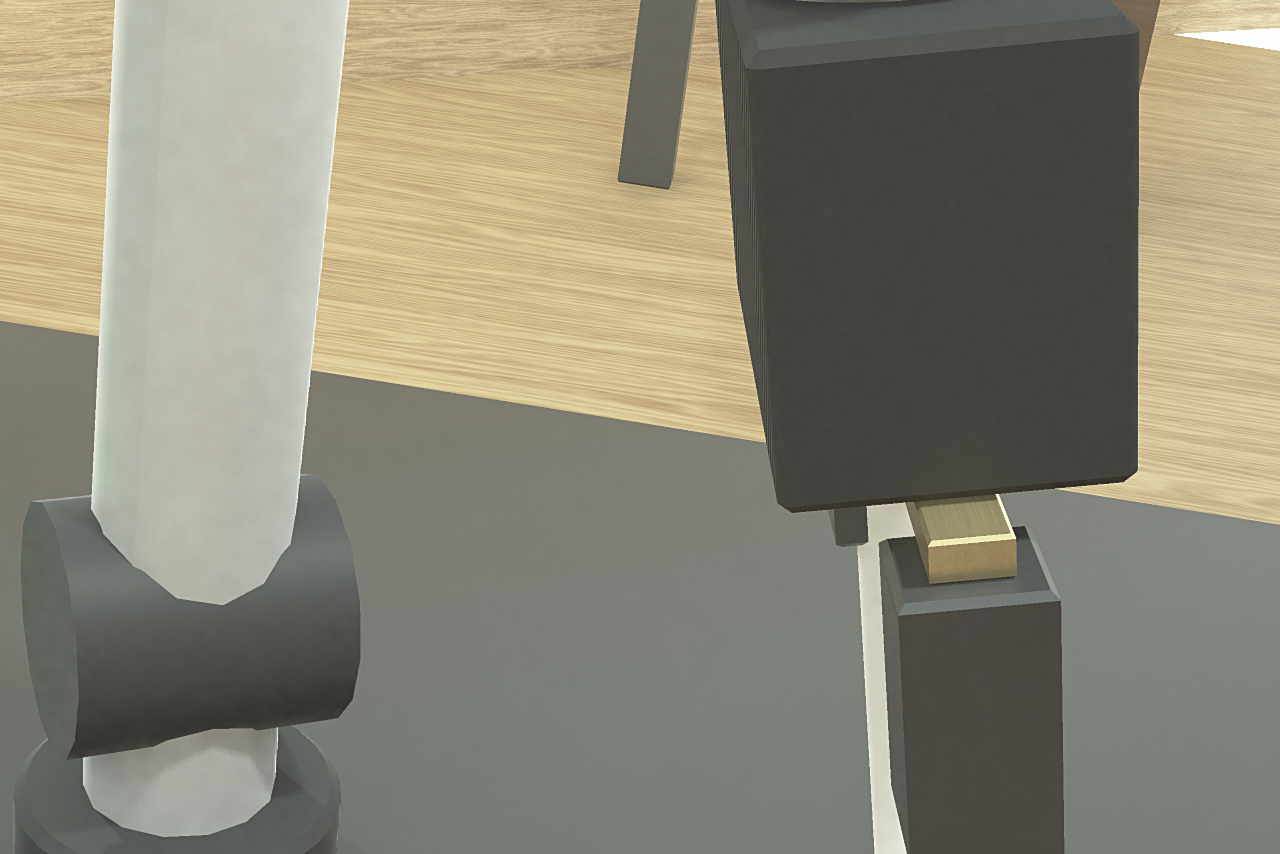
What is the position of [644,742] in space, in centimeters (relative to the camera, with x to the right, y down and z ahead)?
(0.2, 13.3, 92.0)

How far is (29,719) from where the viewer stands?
2.883ft

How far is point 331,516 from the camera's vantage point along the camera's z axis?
0.756m

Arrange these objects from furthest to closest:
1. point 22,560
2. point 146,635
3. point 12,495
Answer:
point 12,495
point 22,560
point 146,635

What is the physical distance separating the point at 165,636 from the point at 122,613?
0.63 inches

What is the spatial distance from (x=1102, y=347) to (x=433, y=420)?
92.9 centimetres

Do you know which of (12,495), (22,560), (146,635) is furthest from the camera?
(12,495)

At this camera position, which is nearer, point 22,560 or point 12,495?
point 22,560

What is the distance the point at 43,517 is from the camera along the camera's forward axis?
0.735 metres

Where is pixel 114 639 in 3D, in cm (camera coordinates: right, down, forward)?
(-17.1, 6.9, 71.0)

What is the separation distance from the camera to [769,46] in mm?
245

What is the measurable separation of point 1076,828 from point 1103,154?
695 millimetres

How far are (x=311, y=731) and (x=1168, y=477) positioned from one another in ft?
7.245

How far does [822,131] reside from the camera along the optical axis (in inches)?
9.70

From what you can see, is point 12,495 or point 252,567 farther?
point 12,495

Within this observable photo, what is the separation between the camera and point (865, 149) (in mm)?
247

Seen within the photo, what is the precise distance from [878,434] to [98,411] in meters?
0.494

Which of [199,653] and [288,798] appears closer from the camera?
[199,653]

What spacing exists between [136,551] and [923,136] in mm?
514

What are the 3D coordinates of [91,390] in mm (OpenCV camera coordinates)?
(-291, -19, 1153)

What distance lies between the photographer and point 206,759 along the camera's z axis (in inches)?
29.74

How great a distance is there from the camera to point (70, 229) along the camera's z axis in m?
3.234

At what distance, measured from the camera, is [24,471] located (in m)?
1.064
